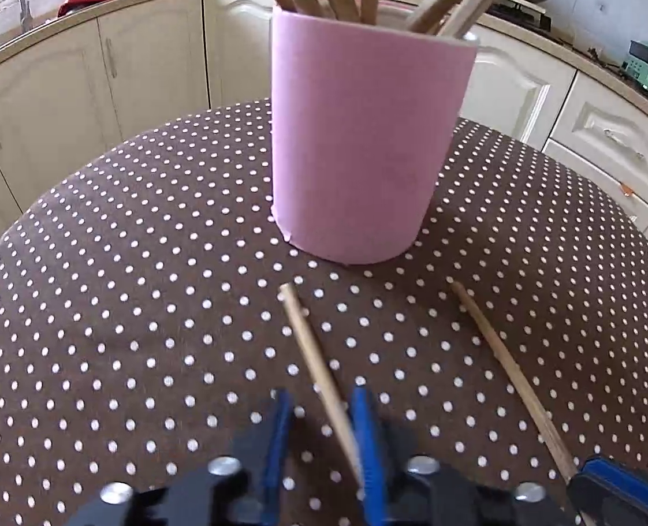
the pink cup at (363, 152) depth value - 13.5cm
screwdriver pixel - not in the image
pixel (62, 468) distance to camera - 10.1cm
pixel (94, 477) depth (from camera) - 10.2cm
pixel of the worktop - (131, 326)
